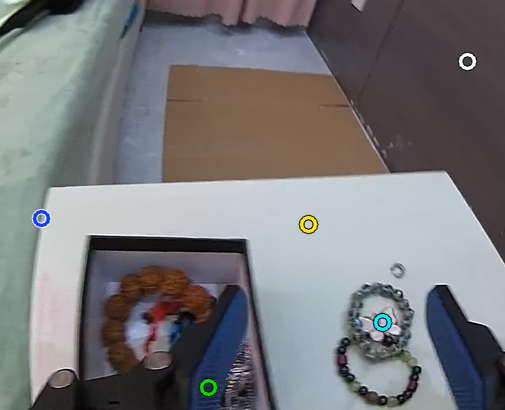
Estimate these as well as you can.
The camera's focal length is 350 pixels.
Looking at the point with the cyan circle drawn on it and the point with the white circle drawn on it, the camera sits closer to the point with the cyan circle drawn on it.
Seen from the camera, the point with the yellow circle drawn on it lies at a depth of 310 mm.
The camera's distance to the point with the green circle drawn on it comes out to 80 mm.
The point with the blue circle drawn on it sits 284 mm from the camera.
